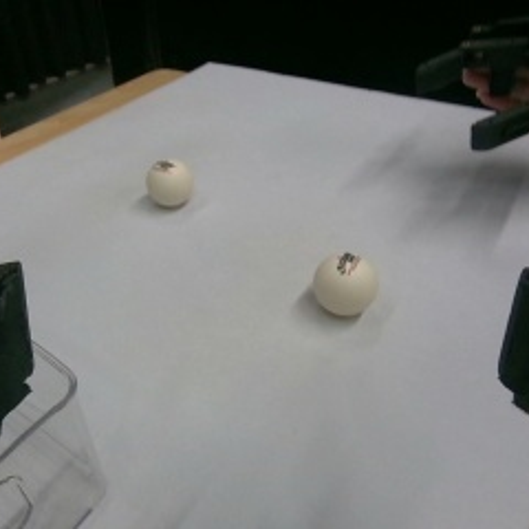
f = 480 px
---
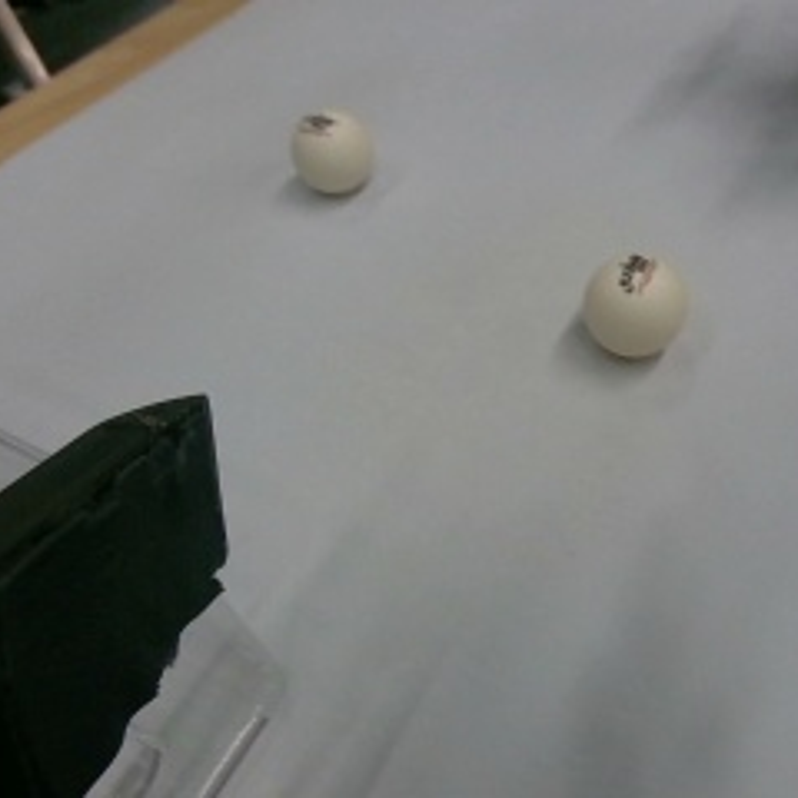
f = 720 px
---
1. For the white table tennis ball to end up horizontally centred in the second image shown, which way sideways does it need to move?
left
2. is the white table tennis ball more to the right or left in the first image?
right
